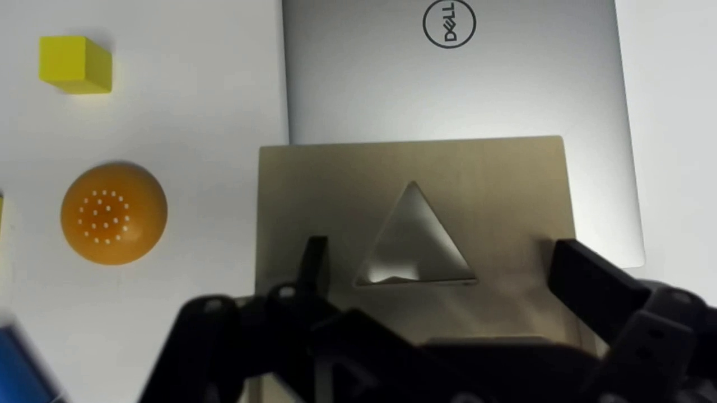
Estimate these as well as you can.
Between the surface at (395, 262) and the surface at (666, 257), which is at greater depth? The surface at (666, 257).
If I drew a straight line from the orange dome near (114, 214) to the surface at (22, 85), how long would it be? Answer in centimetres. Approximately 12 cm.
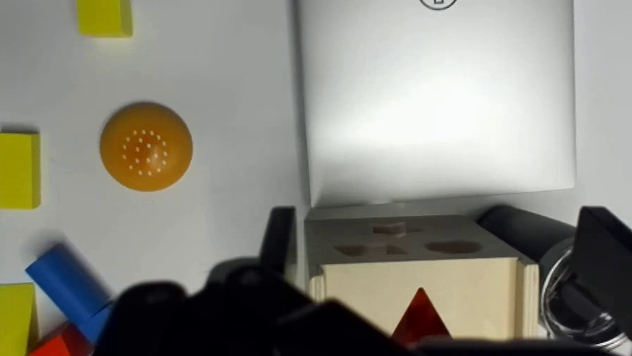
If I drew a straight line from the scattered blocks near (15, 171) to the orange dome near (146, 146), how long would it be? Answer in centimetres. Approximately 10 cm.
